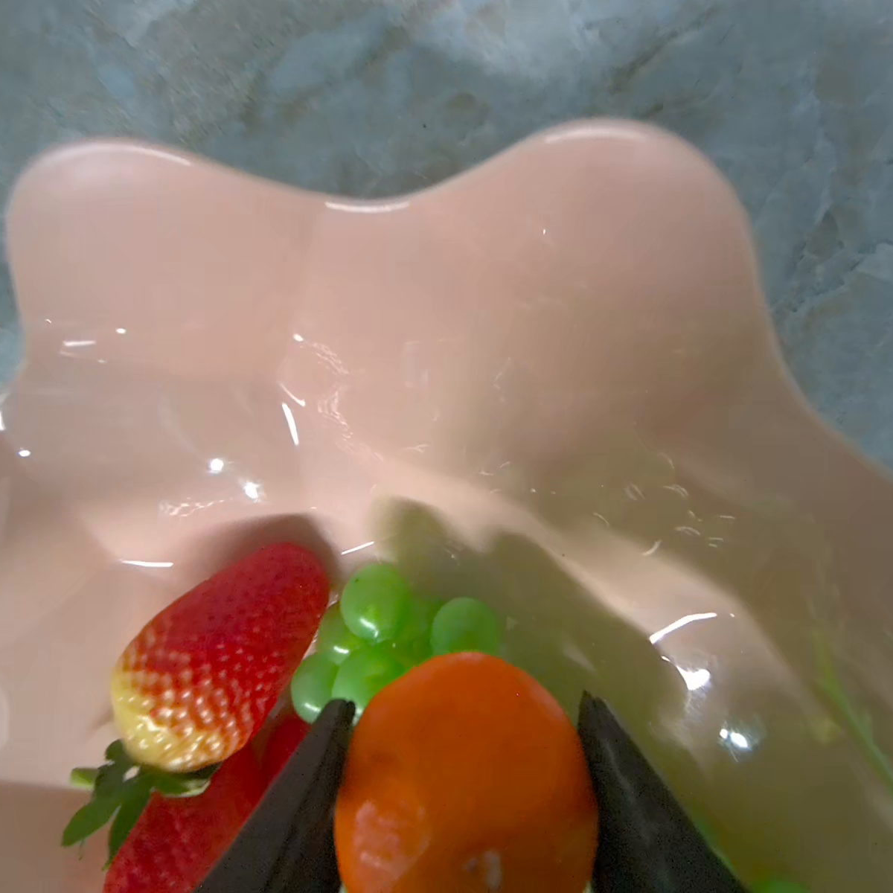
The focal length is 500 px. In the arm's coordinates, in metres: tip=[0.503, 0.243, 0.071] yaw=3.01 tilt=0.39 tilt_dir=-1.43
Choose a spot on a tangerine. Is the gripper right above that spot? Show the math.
Tangerine: pixel (464, 773)
Spot straight below the gripper: (458, 728)
Offset right in the image ≈ 0.004 m
Offset up in the image ≈ 0.011 m (measured in the arm's xy plane; from this camera angle, the point appears below the landing spot)
Image right, in the arm's axes = (cos(yaw), sin(yaw)) = (cos(3.01), sin(3.01)) = (-0.991, 0.131)
Image up, in the arm's axes = (-sin(yaw), cos(yaw)) = (-0.131, -0.991)
Move = offset right × image right + offset up × image up = 0.004 × (-0.991, 0.131) + 0.011 × (-0.131, -0.991) = (-0.005, -0.010) m
Target = tip + move = (0.503, 0.243) + (-0.005, -0.010) = (0.498, 0.233) m
Distance to move = √((-0.005)² + (-0.010)²) = 0.011 m
Lined up (within 0.02 m)? 0.011 < 0.02, so yes
